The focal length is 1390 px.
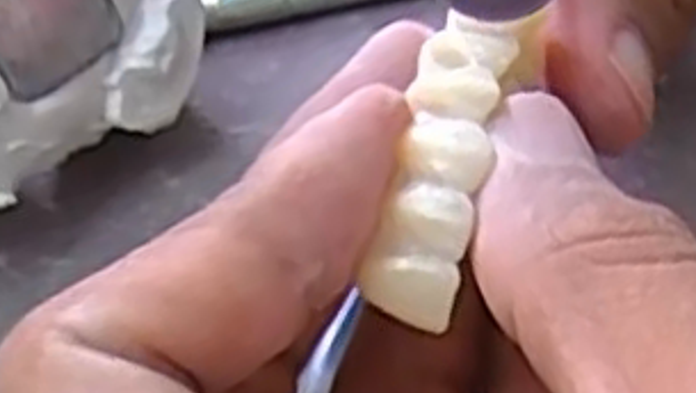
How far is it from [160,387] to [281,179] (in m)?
0.023

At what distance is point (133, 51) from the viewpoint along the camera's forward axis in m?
0.227

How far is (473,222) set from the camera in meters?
0.136

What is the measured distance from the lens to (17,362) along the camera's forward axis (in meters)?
0.124

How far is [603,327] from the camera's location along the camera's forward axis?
119 millimetres

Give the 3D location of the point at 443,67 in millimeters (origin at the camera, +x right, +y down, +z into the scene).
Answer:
(10, -14, 148)

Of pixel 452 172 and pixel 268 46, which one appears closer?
pixel 452 172

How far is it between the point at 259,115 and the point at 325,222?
11.4 centimetres

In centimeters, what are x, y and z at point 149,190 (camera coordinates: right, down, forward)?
(-3.3, -0.1, 23.5)

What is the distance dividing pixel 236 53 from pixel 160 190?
0.036m

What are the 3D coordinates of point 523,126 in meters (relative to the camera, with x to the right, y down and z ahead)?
(0.018, -0.007, 0.142)

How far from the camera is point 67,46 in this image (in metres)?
0.221

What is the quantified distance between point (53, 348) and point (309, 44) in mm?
142

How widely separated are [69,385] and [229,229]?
0.068 ft

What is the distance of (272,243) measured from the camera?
0.429 feet

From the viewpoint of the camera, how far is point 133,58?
0.744ft

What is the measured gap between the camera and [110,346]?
4.90 inches

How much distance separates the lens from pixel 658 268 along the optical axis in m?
0.121

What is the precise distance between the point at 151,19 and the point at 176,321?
0.111m
